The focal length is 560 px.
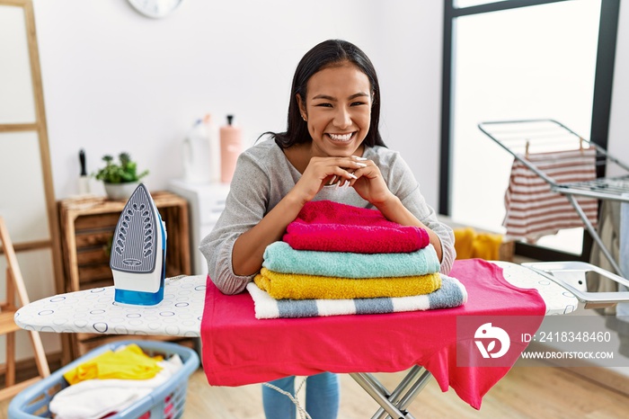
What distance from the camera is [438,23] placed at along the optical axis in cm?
317

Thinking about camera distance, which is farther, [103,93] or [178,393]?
[103,93]

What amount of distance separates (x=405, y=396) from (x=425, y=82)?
2437 millimetres

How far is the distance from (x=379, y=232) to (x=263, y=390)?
0.72m

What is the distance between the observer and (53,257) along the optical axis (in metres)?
2.48

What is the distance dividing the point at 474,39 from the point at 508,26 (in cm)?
23

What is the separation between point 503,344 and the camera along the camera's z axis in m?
1.02

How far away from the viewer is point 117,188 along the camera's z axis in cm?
238

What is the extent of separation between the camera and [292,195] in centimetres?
112

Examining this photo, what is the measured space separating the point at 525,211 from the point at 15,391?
2.14 meters

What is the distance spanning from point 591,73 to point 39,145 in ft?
7.97

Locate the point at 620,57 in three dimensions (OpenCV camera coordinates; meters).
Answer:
(1.26, -0.63, 2.29)

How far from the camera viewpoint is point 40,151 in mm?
2402

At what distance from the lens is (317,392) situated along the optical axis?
1521mm

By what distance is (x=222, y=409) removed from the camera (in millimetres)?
2223

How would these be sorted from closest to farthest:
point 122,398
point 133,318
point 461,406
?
point 133,318, point 122,398, point 461,406

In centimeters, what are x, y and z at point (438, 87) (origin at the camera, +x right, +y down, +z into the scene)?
(73, -71, 325)

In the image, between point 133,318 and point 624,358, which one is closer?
point 133,318

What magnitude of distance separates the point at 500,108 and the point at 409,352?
2.25m

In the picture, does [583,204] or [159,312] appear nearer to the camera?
[159,312]

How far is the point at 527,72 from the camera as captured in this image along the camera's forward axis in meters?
2.77

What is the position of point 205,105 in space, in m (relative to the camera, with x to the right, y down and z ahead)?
(-0.54, -0.51, 2.76)

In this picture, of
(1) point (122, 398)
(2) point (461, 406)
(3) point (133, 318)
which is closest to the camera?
(3) point (133, 318)
